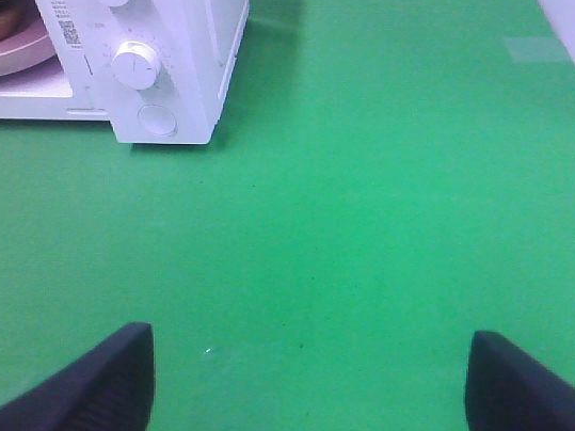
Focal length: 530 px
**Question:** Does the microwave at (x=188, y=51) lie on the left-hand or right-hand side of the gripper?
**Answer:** left

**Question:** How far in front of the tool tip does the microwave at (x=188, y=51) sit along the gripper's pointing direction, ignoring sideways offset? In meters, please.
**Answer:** 0.369 m

